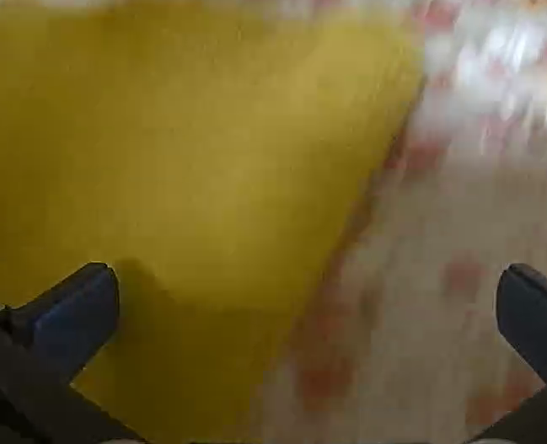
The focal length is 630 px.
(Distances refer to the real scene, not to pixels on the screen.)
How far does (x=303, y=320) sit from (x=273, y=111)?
0.069 m

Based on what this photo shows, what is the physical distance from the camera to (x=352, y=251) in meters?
0.197

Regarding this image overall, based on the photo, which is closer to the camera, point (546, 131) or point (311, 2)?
point (546, 131)

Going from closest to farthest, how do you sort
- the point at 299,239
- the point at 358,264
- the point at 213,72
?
1. the point at 299,239
2. the point at 358,264
3. the point at 213,72

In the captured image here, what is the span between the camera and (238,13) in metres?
0.245

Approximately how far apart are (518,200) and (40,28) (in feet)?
0.679

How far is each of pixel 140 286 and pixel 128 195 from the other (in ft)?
0.110

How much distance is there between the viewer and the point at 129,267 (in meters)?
0.174

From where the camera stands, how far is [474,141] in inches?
8.94

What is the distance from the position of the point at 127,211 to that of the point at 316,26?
10.3cm

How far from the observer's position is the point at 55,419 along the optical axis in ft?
0.220

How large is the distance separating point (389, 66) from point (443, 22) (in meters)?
0.092

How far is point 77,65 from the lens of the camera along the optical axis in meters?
0.230

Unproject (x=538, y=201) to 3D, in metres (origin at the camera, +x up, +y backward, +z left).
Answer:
(0.005, -0.205, -0.092)

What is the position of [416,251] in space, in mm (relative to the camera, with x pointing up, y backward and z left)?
(-10, -195, -45)

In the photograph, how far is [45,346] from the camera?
10.5cm

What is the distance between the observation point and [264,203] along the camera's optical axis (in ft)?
0.592

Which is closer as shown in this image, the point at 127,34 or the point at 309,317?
the point at 309,317

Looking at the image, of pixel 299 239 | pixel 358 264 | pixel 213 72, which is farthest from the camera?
pixel 213 72

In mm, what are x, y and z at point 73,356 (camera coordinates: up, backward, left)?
(-27, -116, 38)

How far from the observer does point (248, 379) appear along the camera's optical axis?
0.500 ft

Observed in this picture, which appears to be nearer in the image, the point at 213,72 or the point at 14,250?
the point at 14,250

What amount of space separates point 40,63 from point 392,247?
0.153 meters
